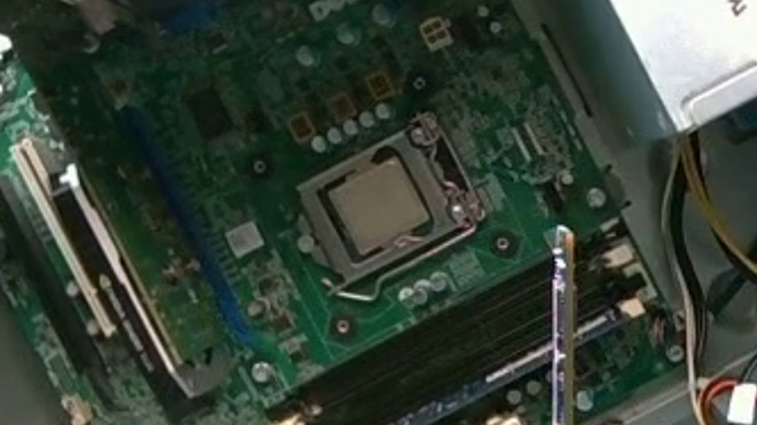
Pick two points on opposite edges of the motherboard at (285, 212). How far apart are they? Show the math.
Actual span: about 24.3 cm
Edge pixels: (28, 334), (556, 84)
Span in pixels = sqrt((556 - 28)^2 + (334 - 84)^2) = 584 px
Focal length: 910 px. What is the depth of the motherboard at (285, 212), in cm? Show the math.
Depth = focal length * actual span / span in pixels = 910 * 24.3 / 584 = 37.9 cm
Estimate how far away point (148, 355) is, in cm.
30.4
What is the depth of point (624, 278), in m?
0.36
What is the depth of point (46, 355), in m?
0.37
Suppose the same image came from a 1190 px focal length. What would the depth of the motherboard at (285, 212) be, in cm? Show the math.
Depth = focal length * actual span / span in pixels = 1190 * 24.3 / 584 = 49.5 cm
